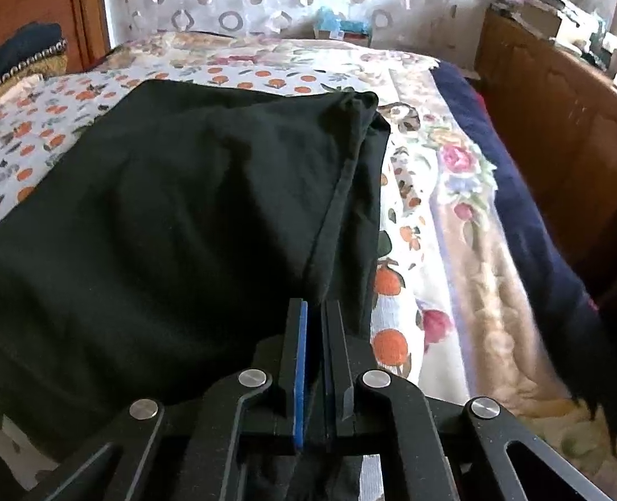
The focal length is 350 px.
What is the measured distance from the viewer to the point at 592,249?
97.7 centimetres

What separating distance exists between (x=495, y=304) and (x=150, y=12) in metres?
2.361

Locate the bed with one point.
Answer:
(430,232)

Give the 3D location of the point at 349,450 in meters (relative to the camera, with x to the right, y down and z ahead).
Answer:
(0.009, 0.044, 0.069)

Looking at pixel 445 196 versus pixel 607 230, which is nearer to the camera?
pixel 445 196

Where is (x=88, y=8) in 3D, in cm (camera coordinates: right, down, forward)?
(-90.4, -96.4, 99.9)

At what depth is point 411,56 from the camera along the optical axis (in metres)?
1.340

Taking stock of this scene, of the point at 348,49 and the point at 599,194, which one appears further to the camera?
the point at 348,49

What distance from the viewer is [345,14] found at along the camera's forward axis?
1746mm

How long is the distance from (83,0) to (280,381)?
5.287ft

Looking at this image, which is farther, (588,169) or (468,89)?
(468,89)

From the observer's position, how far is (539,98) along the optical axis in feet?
4.051

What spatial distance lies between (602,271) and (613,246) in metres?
0.137

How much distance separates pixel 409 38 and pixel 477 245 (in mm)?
1716

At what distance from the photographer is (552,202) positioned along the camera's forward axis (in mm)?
1207

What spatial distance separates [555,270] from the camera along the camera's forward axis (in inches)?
23.51

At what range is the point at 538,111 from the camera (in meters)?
1.259

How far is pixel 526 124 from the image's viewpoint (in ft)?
4.469
